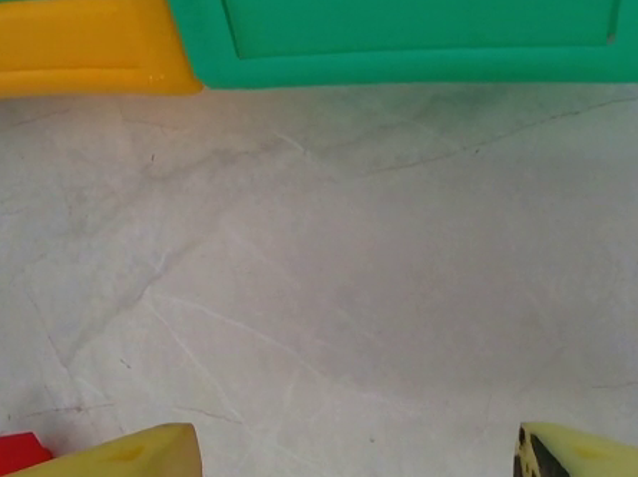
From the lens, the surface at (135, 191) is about 20.1 centimetres away.
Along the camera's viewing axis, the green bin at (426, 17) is 12.8 centimetres out.
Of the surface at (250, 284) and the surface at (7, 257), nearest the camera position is the surface at (250, 284).
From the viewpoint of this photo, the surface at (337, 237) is 16.8 centimetres away.
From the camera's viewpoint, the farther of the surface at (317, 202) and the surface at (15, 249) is the surface at (15, 249).
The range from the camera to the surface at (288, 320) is 16.9 centimetres.
